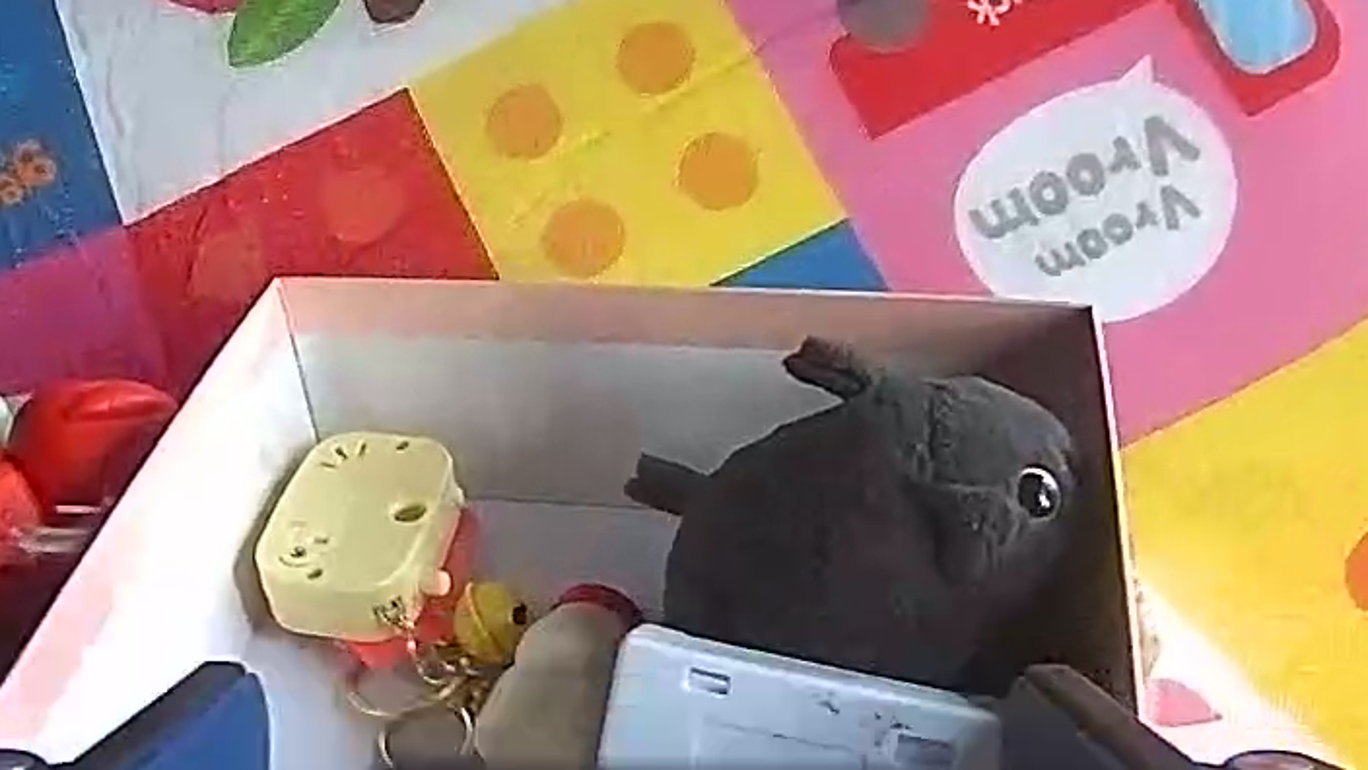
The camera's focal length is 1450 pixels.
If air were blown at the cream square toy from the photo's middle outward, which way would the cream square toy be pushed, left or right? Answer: left
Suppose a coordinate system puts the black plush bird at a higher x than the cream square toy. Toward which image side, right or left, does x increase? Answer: right
